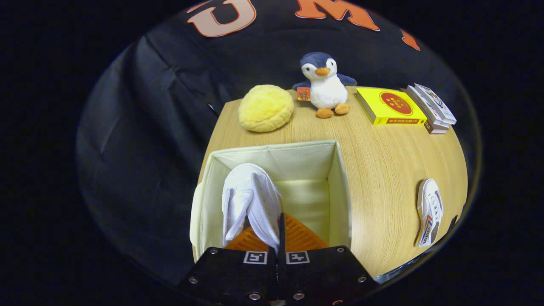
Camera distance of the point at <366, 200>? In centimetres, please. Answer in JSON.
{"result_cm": 25.9}
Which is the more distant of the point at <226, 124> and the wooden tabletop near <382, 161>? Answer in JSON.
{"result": "point at <226, 124>"}
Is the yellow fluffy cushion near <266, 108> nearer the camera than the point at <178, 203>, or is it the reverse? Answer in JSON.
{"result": "yellow fluffy cushion near <266, 108>"}
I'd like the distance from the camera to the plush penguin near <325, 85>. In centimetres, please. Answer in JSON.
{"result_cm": 31.8}
